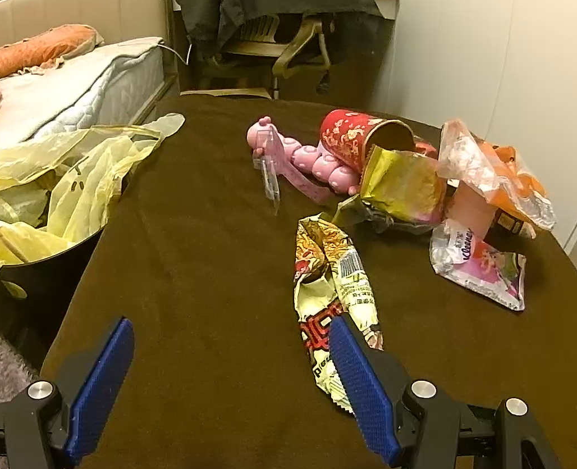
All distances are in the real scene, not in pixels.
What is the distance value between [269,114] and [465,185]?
29.9cm

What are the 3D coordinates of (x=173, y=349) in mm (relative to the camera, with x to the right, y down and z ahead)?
(-68, 71, 195)

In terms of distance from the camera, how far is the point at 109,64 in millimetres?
688

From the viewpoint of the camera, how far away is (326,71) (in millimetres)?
1281

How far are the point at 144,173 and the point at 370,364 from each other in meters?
0.314

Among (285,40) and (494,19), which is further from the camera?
(285,40)

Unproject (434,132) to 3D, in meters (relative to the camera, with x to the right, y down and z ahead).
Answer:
(0.266, -0.178, 0.566)

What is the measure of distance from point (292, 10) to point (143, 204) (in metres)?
0.918

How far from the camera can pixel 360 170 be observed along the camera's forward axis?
1.063 ft

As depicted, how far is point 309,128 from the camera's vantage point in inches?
18.42

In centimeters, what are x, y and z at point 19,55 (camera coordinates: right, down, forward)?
(-90.1, -63.7, 81.5)

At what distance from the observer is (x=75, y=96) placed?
56.0 cm

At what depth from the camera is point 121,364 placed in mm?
94

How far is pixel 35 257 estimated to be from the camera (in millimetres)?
265

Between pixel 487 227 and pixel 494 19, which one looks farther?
pixel 494 19

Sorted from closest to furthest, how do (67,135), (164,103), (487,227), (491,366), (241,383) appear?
(241,383)
(491,366)
(487,227)
(67,135)
(164,103)

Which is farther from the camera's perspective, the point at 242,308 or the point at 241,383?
the point at 242,308

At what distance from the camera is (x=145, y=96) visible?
0.977 meters

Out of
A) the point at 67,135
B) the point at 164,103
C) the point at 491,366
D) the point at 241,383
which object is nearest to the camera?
the point at 241,383

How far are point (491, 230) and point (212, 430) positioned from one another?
35.1 centimetres

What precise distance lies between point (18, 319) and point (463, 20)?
122.1 centimetres

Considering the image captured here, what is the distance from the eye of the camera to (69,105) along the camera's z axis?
0.529m

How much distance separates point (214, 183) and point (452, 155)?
0.224 m
